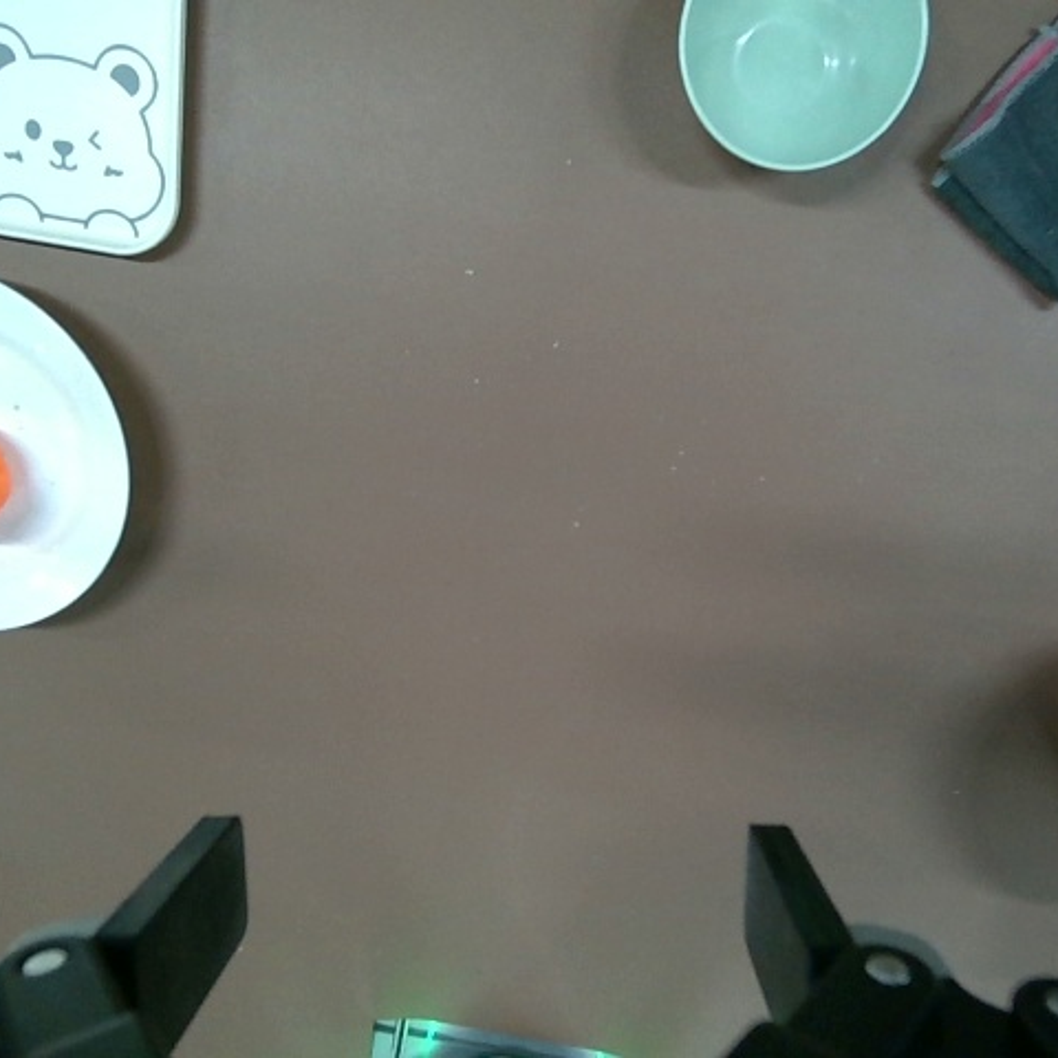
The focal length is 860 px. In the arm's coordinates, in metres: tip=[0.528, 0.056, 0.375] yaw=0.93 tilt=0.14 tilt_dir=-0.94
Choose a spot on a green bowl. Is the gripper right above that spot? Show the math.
Green bowl: at (796, 82)
Going straight down, the gripper lands at: (560, 478)
Offset right in the picture ≈ 0.131 m
Offset up in the picture ≈ 0.219 m
Picture right, in the arm's axes = (cos(yaw), sin(yaw)) = (cos(0.93), sin(0.93)) = (0.598, 0.802)
Picture up, in the arm's axes = (-sin(yaw), cos(yaw)) = (-0.802, 0.598)
Move = offset right × picture right + offset up × picture up = 0.131 × (0.598, 0.802) + 0.219 × (-0.802, 0.598) = (-0.097, 0.236) m
New position = tip + move = (0.528, 0.056) + (-0.097, 0.236) = (0.431, 0.292) m
Distance to move = √((-0.097)² + 0.236²) = 0.255 m
Lined up (within 0.02 m)? 0.255 ≥ 0.02, so no
